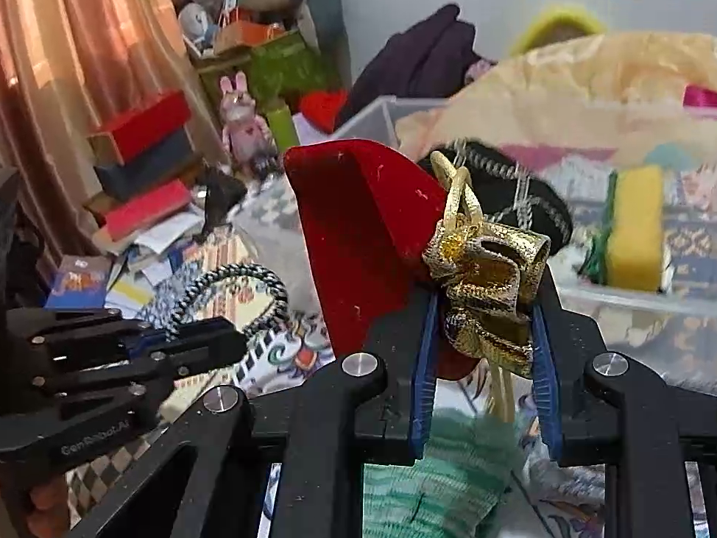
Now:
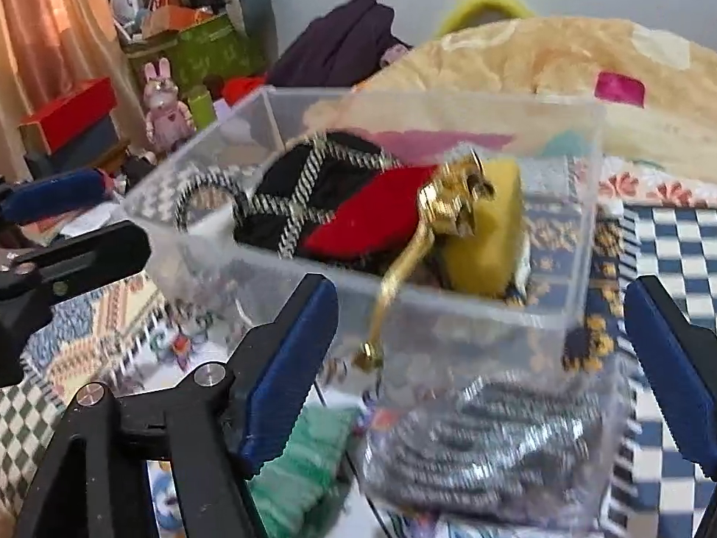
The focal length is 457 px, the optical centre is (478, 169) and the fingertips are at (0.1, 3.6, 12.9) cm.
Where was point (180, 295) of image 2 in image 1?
[302, 307]
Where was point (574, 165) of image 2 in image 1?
[682, 178]
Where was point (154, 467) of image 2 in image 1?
[273, 472]
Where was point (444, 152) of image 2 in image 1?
[554, 165]
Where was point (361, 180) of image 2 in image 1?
[500, 189]
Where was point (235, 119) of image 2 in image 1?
[358, 127]
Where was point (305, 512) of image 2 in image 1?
[478, 522]
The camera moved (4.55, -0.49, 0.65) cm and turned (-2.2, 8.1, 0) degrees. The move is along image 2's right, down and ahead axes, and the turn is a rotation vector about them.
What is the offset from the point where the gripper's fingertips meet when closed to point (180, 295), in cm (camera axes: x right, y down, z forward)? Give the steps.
Match in image 1: (302, 307)
Lens distortion: too large to triangulate
Depth ≈ 24.1 cm
Right of the camera ≈ -19.2 cm
Down from the camera ≈ 8.2 cm
Offset = (right, down, depth) - fingertips = (-19.2, 8.2, 24.1) - (0.1, 3.6, 12.9) = (-19.3, 4.6, 11.2) cm
Would closing now pinch that exact spot? no
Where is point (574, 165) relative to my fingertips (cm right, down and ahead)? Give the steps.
Match in image 1: (682, 178)
Lens distortion: too large to triangulate
Depth ≈ 28.7 cm
Right of the camera ≈ 6.2 cm
Down from the camera ≈ -0.2 cm
Offset = (right, down, depth) - fingertips = (6.2, -0.2, 28.7) - (0.1, 3.6, 12.9) = (6.1, -3.8, 15.8) cm
Would closing now pinch that exact spot? no
